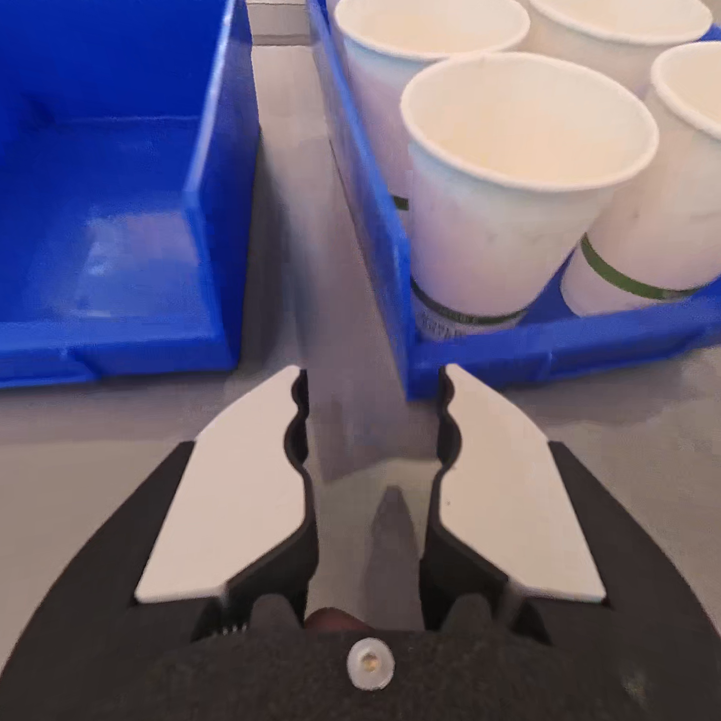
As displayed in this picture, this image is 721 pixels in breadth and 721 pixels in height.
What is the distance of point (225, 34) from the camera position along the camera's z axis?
0.663ft

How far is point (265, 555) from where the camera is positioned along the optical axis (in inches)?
2.51

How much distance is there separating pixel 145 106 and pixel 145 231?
0.148 metres

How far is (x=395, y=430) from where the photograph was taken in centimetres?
19.3

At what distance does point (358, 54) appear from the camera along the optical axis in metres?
0.185

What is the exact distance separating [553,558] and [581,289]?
204 mm

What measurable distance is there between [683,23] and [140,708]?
318 mm

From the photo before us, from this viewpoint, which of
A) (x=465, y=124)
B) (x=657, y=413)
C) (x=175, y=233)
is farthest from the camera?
(x=175, y=233)

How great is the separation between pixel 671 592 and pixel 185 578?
78 mm

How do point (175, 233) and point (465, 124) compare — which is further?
point (175, 233)

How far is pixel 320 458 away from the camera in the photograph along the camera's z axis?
7.27 inches

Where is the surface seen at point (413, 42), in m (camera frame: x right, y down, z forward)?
(0.028, -0.160, 0.212)

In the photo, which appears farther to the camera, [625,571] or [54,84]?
[54,84]

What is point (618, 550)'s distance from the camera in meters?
0.062

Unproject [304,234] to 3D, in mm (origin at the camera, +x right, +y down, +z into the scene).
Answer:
(-38, -85, 279)

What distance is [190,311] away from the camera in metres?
0.236

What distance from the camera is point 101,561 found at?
0.210 ft

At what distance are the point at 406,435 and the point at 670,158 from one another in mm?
158

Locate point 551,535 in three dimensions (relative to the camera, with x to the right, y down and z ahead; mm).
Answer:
(35, 32, 65)

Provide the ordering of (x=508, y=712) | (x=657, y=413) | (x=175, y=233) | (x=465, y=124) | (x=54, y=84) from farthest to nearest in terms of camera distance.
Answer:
1. (x=54, y=84)
2. (x=175, y=233)
3. (x=657, y=413)
4. (x=465, y=124)
5. (x=508, y=712)

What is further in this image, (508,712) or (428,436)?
(428,436)

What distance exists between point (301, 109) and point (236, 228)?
0.731 feet

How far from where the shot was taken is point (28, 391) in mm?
207
